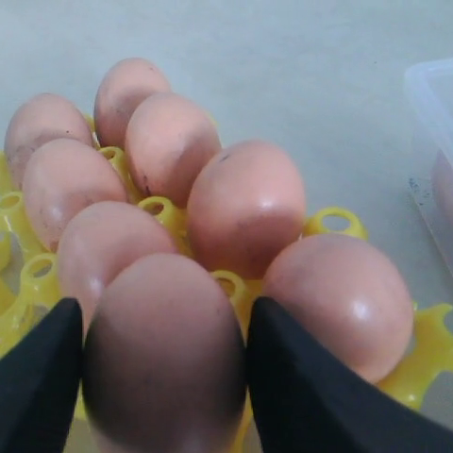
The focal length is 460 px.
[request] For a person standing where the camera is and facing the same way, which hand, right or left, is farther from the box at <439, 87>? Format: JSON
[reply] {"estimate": "left"}
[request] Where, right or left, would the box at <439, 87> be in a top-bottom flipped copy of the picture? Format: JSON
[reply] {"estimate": "right"}
